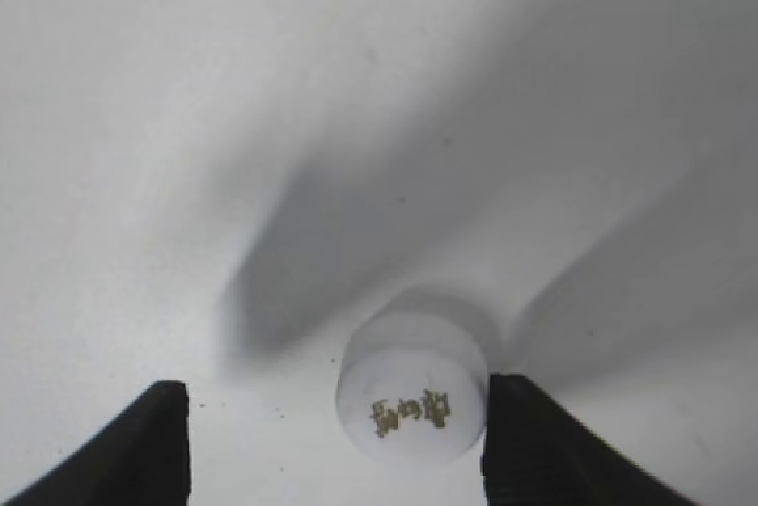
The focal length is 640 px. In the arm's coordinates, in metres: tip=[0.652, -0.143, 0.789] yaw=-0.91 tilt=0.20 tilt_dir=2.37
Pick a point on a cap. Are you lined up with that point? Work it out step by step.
Cap: pixel (414, 393)
Spot straight below the gripper: (339, 423)
Offset right in the picture: about 0.014 m
Offset up in the picture: about 0.015 m
Picture right, in the arm's axes = (cos(yaw), sin(yaw)) = (cos(-0.91), sin(-0.91)) = (0.614, -0.790)
Picture up, in the arm's axes = (-sin(yaw), cos(yaw)) = (0.790, 0.614)
Move = offset right * picture right + offset up * picture up = 0.014 * (0.614, -0.790) + 0.015 * (0.790, 0.614) = (0.020, -0.002) m
Target = tip + move = (0.652, -0.143) + (0.020, -0.002) = (0.672, -0.145) m
Distance to move = sqrt(0.020^2 + (-0.002)^2) = 0.02010 m
Lined up (within 0.02 m)? 0.02010 >= 0.02, so no
